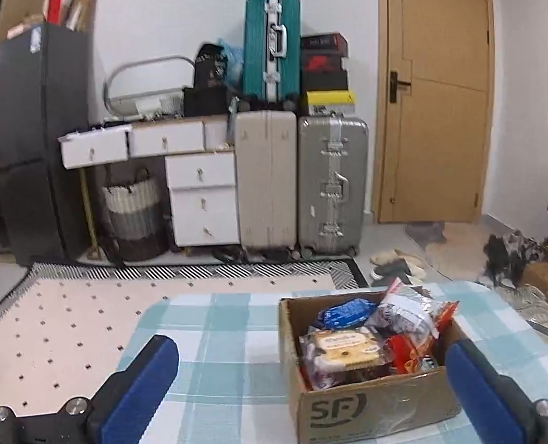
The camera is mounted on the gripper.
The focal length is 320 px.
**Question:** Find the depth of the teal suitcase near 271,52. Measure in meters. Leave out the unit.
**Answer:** 1.8

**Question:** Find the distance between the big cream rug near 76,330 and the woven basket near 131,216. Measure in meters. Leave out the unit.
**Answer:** 0.8

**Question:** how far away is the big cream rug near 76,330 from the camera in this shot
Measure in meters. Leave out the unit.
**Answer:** 1.4

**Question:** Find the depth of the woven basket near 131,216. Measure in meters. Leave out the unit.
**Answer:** 2.0

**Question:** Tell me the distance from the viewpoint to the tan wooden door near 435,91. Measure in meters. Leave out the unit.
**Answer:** 2.3

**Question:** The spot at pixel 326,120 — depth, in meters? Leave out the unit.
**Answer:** 1.8

